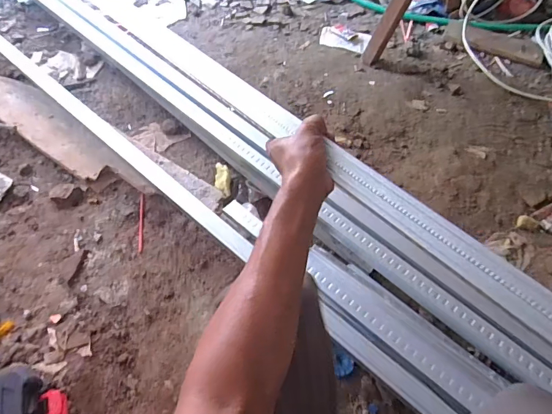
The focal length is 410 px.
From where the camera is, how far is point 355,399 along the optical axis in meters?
0.73

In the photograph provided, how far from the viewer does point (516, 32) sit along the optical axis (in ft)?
4.16

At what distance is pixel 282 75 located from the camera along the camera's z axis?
1181 mm

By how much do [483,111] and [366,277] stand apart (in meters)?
0.64

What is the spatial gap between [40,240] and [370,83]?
37.33 inches

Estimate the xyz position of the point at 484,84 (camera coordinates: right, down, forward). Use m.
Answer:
(0.597, -0.354, 1.175)

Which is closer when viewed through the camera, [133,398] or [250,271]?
[250,271]

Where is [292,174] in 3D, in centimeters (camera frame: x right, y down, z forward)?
(1.7, -3.5, 42.5)

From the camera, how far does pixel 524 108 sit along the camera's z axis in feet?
3.69

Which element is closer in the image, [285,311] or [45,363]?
[285,311]

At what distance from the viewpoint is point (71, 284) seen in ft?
2.63

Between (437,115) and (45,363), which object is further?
(437,115)

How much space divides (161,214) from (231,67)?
54.2 centimetres

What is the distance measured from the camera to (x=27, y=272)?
0.81 meters

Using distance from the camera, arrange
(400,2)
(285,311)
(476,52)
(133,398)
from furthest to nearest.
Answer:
(476,52)
(400,2)
(133,398)
(285,311)

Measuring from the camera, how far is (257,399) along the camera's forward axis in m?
0.33

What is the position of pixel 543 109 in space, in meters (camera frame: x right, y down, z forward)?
(0.721, -0.267, 1.124)

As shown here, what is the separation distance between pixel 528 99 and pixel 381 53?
0.42 m

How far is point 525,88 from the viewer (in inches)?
46.32

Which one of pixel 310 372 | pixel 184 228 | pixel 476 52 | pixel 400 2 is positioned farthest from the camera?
pixel 476 52

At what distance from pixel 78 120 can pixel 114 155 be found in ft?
0.50

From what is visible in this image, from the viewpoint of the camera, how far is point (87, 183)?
3.092ft

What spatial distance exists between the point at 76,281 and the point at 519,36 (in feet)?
4.66
